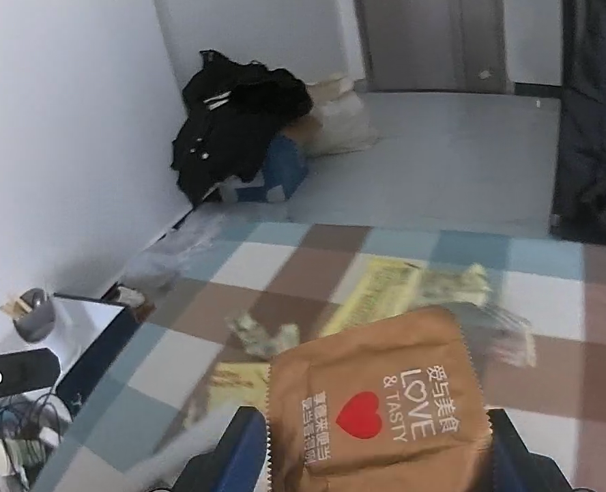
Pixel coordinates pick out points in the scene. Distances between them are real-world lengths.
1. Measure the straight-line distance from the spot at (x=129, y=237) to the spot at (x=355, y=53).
183.0 cm.
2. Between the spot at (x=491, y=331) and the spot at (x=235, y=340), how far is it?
18.9 cm.
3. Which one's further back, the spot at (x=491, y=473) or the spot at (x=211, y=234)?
The spot at (x=211, y=234).
